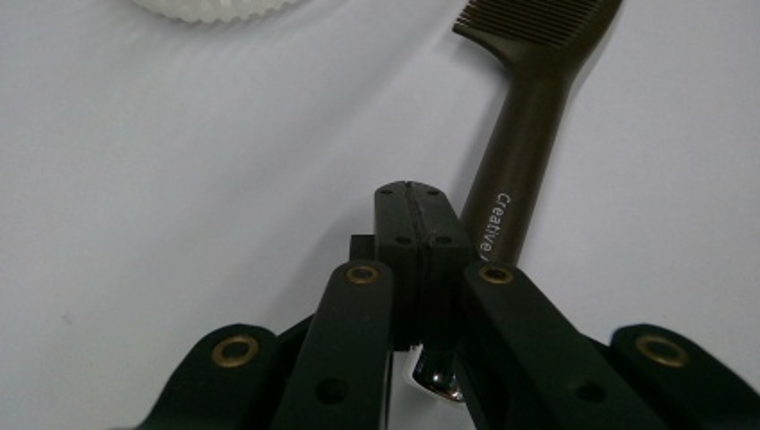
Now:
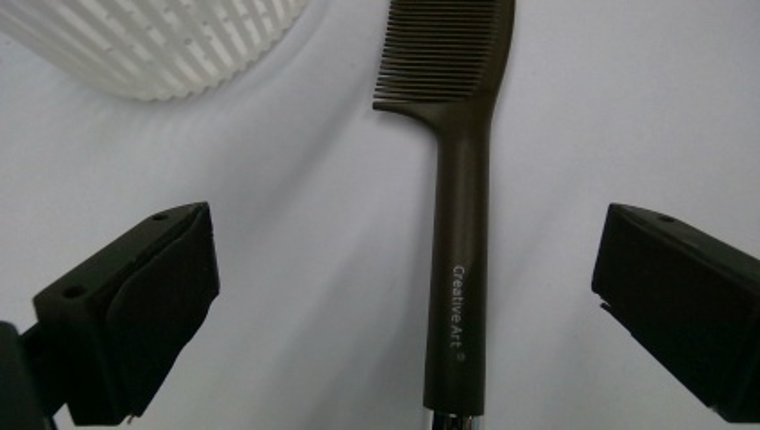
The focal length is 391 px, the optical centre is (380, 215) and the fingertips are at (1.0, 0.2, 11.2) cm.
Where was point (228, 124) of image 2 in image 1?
[271, 57]
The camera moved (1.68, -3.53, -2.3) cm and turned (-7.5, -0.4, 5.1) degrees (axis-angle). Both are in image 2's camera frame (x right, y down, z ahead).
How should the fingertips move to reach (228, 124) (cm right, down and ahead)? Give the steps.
In image 1: (271, 57)
Lens distortion: small
With the camera's turn undone = (271, 57) rotated by (7.5, 0.4, -5.1) degrees = (250, 5)
Disparity in y = 5 - 124 = -119 px
Pixels from centre = 5 - 215 = -210 px
Depth = (focal length · move down - pixels from centre · move ahead) / disparity = (391 · (-3.53) - (-210) · (-2.3)) / (-119) = (-1380.23 - 483) / (-119) = -1863.23 / (-119) = 15.7 cm
Right of the camera = (x - centre x) · depth / focal length = (228 - 380) · 15.7 / 391 = -6.1 cm
Down from the camera = (y - centre y) · depth / focal length = (124 - 215) · 15.7 / 391 = -3.7 cm
From the fingertips = (right, down, depth) - fingertips = (-6.1, -3.7, 15.7) - (1.0, 0.2, 11.2) = (-7.1, -3.9, 4.5) cm
Would closing now pinch that exact spot? no
